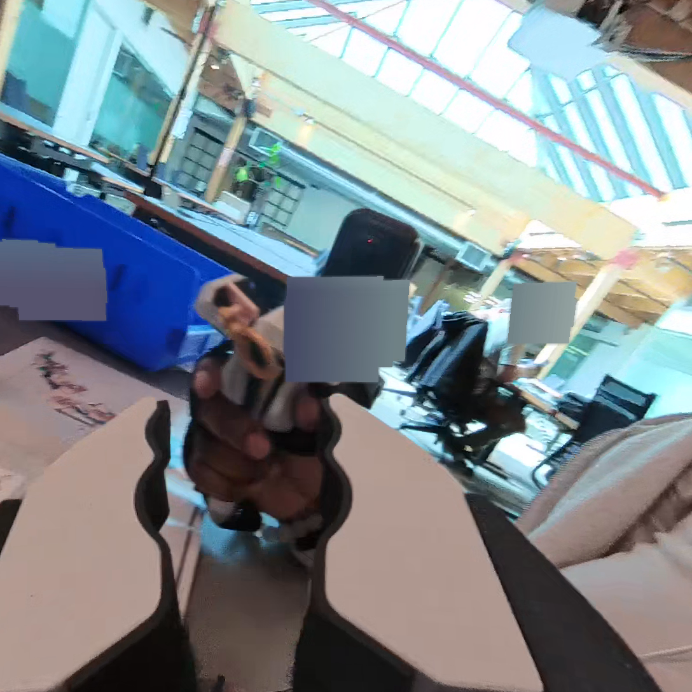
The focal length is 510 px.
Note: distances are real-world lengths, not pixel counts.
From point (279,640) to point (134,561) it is 190 mm.
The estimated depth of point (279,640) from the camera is 224 mm.
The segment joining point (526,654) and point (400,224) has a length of 253 mm.
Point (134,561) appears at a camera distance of 70 mm.
